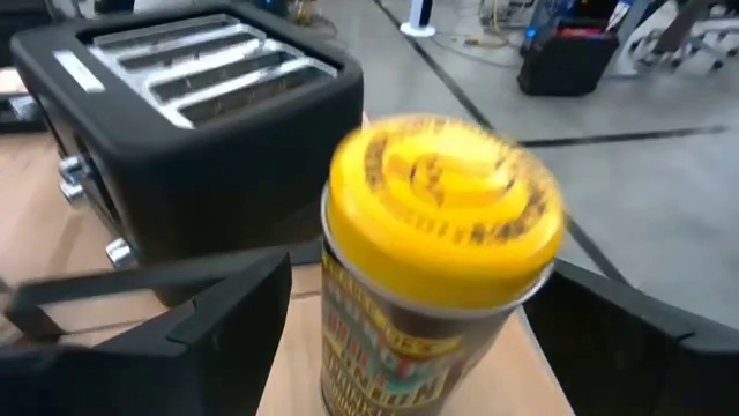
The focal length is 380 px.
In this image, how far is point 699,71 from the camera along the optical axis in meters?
2.957

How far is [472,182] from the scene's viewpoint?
6.9 centimetres

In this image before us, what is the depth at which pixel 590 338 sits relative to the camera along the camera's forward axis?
77mm

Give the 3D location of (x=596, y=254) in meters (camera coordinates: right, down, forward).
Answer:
(0.890, 0.181, 1.452)

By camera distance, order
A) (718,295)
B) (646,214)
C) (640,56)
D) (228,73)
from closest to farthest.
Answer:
(228,73) → (718,295) → (646,214) → (640,56)

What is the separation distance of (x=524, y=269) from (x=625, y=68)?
3518mm

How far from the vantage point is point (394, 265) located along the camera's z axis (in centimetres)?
6.6

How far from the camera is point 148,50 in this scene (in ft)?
1.083

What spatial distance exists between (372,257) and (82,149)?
273 millimetres

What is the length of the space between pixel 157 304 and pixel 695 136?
114.31 inches

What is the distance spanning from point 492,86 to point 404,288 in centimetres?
267.7

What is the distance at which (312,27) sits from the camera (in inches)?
115.74

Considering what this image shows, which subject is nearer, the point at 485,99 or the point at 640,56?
the point at 485,99

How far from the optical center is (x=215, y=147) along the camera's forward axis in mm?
239

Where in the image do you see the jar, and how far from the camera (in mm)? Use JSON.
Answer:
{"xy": [433, 266], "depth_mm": 63}

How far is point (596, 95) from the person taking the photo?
2.507 m

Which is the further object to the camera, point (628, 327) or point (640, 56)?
point (640, 56)

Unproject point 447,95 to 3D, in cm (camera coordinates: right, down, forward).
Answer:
(49.1, -69.6, 231.4)
